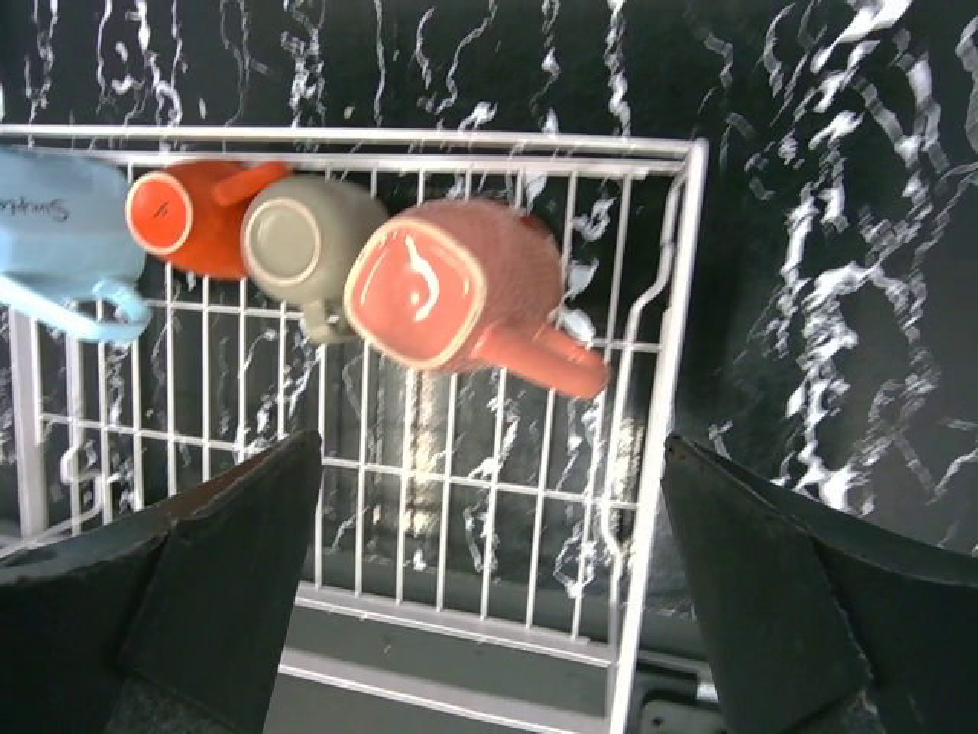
Operator: In this frame rotated by 180 degrees, is the orange-red mug at (185, 207) to the left or right of the salmon-pink mug at (456, 283)? Format: JSON
Robot: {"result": "right"}
Operator: With col = 1 - int(2 * x / width), which index would the dish rack at (100, 409) get, column 0 or column 1? Format: JSON
Robot: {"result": "column 1"}
Operator: Turn this picture upside down. Is the salmon-pink mug at (456, 283) then on the right or left of the orange-red mug at (185, 207)? Format: JSON
Robot: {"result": "left"}
